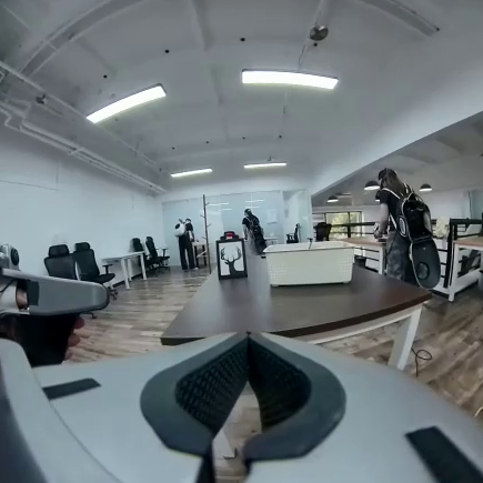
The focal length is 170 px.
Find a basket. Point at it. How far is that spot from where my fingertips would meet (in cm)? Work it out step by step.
Where the fingertips would meet: pixel (241, 331), depth ≈ 10.7 cm
Basket: pixel (310, 264), depth ≈ 61.2 cm
Ahead = object depth - fingertip depth = 61.2 - 10.7 = 50.5 cm
Right of the fingertips ≈ 22.9 cm
Down from the fingertips ≈ -0.6 cm
Straight-line distance = √(ahead² + right² + down²) = √(50.5² + 22.9² + (-0.6)²) = 55.5 cm
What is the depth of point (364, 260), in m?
3.19
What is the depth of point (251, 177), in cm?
532.7
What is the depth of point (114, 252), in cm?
345.9
